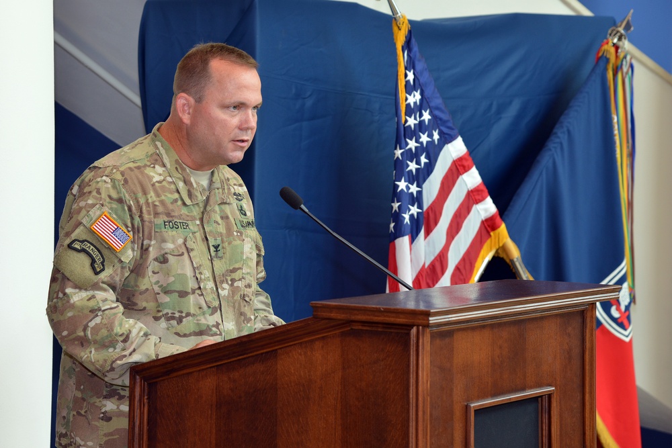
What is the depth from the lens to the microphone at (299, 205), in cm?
619.8
